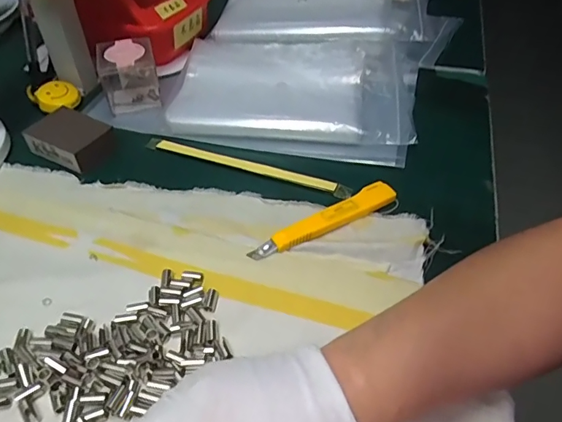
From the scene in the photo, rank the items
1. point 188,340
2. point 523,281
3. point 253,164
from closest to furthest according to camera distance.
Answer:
point 523,281 < point 188,340 < point 253,164

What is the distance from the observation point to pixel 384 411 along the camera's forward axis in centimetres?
21.7

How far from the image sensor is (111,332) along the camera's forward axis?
0.988 feet

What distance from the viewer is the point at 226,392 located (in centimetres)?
20.3

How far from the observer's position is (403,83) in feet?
1.65

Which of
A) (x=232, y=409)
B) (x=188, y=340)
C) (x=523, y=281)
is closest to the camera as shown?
(x=232, y=409)

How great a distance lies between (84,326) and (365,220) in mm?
220

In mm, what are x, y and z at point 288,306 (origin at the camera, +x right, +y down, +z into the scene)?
(5, 66, 318)

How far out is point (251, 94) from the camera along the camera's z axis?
481 millimetres

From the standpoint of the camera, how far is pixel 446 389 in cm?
23.4

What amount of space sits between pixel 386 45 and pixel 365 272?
0.31 meters

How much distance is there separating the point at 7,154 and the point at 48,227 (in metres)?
0.12

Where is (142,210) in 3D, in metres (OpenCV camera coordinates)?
(-0.116, -0.001, 0.388)

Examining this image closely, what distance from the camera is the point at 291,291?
1.072ft

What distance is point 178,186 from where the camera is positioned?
405mm

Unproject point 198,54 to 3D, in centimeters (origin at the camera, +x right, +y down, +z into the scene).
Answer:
(-9.2, -17.4, 51.8)

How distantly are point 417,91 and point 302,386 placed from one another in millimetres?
397

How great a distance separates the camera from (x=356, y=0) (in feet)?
1.99

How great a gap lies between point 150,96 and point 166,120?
0.07m

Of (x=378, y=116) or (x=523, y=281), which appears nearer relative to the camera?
(x=523, y=281)

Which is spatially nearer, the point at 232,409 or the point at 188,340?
the point at 232,409

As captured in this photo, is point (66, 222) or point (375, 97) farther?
point (375, 97)

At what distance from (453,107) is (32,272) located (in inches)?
16.74
